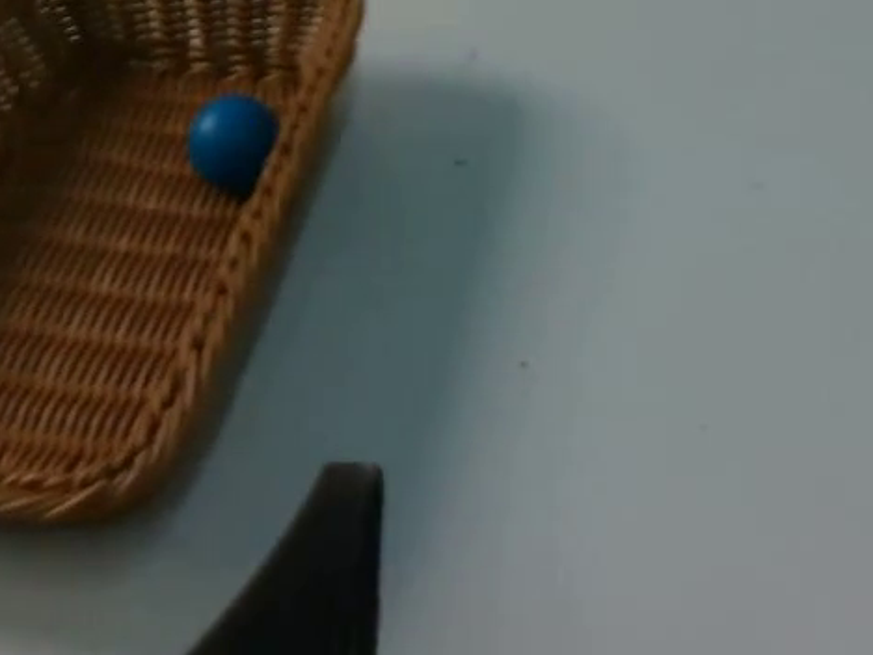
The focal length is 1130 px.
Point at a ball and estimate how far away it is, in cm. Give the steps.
Pixel: (229, 142)
Edges: (209, 183), (252, 97)
Size in pixels = √((252 - 209)² + (183 - 97)²) = 96 px
Actual size ≈ 4.5 cm
Depth = focal length · actual size / size in pixels = 1130 · 4.5 / 96 = 53.0 cm
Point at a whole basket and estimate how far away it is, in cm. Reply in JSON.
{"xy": [56, 248], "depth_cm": 52.5}
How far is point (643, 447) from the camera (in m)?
0.441
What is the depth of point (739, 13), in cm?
60.8
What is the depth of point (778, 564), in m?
0.406
